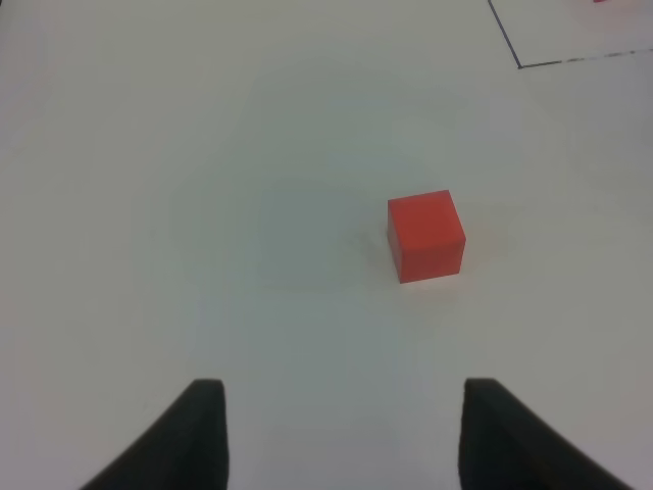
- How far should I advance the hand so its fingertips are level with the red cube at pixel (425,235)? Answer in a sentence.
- Along the gripper's pointing direction, the red cube at pixel (425,235) lies ahead of the fingertips by 23.4 cm.
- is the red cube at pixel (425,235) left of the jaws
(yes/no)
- No.
